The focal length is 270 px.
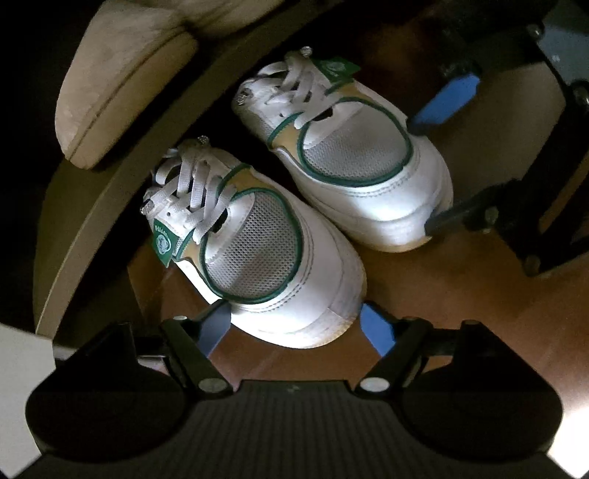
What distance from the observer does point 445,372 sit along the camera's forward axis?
0.201 ft

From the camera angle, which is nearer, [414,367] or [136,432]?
[136,432]

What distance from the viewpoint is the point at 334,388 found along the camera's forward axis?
0.061m

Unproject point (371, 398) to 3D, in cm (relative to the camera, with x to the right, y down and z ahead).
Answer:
(1.8, 3.8, 5.9)

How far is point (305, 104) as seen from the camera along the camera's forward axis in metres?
0.145

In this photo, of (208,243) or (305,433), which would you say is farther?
(208,243)

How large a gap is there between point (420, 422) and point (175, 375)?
0.065 metres

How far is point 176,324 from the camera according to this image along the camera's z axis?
3.87 inches

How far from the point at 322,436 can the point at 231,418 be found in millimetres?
20

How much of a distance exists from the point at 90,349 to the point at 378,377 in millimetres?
93

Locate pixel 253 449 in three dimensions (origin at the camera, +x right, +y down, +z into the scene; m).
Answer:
(-0.008, 0.039, 0.041)

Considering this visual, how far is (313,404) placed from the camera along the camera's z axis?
5.5 cm

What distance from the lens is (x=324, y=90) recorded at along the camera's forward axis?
0.478 feet

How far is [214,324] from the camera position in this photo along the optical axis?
0.401 feet

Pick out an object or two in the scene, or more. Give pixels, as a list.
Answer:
- laces [198, 184]

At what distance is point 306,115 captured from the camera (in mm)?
145

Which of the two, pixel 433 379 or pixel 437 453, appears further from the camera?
pixel 433 379
